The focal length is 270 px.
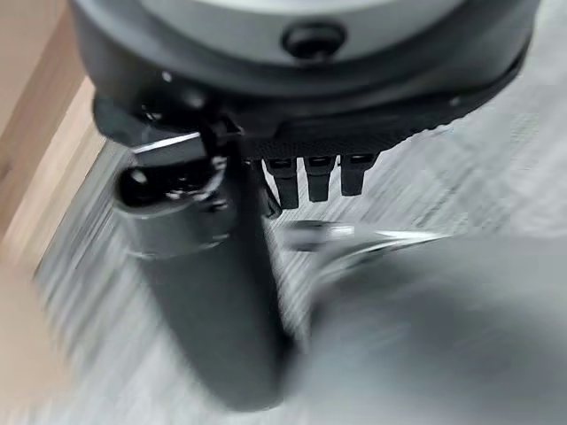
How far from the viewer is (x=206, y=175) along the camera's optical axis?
0.208ft

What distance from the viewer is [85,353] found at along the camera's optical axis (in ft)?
2.724

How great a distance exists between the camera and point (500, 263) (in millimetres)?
158

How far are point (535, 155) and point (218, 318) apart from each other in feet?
2.201

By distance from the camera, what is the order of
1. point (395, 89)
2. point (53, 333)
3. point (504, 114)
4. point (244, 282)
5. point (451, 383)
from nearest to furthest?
point (395, 89), point (244, 282), point (451, 383), point (504, 114), point (53, 333)

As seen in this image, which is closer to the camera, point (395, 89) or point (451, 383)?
point (395, 89)

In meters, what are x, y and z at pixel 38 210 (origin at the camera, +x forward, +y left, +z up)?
(0.799, 0.727, 0.036)

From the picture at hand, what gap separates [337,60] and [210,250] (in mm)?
49

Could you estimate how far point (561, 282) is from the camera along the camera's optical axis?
146 mm

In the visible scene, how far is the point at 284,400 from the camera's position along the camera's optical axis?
0.107 m

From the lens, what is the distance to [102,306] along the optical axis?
82.9 centimetres

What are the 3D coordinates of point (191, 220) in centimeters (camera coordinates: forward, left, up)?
(6.2, 2.1, 0.0)

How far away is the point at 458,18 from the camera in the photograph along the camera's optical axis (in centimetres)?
4.2

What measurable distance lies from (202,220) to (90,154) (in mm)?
964

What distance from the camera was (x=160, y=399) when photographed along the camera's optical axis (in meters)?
0.757

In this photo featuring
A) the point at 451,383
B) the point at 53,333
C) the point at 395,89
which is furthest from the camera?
the point at 53,333

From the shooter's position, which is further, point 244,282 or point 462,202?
point 462,202

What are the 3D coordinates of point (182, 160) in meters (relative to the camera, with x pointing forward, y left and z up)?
(0.063, 0.023, 0.014)

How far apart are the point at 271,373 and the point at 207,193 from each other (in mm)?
72

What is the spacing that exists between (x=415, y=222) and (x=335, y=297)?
1.615ft

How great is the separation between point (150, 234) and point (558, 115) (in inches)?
28.74

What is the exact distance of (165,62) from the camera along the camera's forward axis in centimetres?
4.5

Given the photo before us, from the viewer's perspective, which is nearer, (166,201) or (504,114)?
(166,201)
